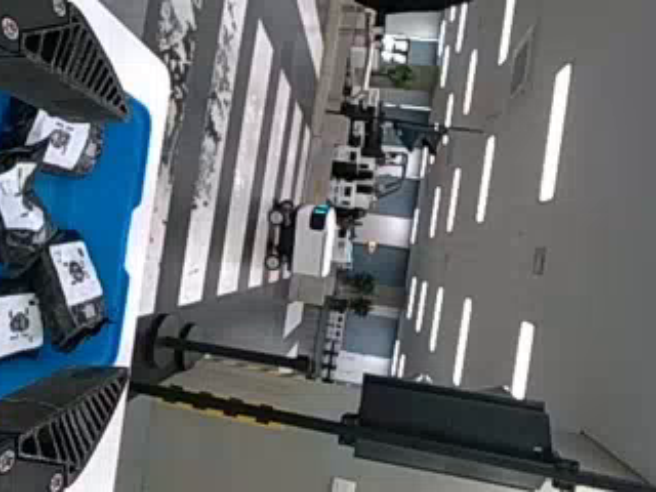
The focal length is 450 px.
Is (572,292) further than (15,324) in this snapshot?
Yes

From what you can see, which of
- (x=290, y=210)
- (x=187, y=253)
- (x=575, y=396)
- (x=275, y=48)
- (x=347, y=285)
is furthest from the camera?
(x=347, y=285)

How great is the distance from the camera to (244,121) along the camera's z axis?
3.48m

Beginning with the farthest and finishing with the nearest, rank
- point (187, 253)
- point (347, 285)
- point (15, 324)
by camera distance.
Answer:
point (347, 285) → point (187, 253) → point (15, 324)

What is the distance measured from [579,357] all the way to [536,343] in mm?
764

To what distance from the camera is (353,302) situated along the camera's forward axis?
10.46 m

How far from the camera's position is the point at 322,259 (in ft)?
15.97

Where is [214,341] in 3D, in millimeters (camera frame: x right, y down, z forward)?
(-927, 775, 3536)

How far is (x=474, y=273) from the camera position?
6508 mm

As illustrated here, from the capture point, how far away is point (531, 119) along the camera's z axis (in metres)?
5.18

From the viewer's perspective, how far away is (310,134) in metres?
6.61

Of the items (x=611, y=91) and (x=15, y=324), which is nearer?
(x=15, y=324)

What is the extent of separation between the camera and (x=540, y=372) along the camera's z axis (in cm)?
390.1

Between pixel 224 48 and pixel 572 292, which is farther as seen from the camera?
pixel 572 292

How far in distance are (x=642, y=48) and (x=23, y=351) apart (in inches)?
158.39

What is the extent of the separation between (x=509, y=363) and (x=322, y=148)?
4.41 metres

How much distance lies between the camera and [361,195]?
9529mm

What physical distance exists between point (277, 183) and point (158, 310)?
2729 millimetres

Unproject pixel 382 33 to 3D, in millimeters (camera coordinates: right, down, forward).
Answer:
(1091, -4349, 9151)

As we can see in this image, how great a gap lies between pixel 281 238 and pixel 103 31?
450.9cm

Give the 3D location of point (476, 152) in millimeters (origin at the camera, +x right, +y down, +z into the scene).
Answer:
(2362, -1501, 7331)

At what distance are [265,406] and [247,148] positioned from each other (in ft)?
7.98

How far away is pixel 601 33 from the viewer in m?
3.90
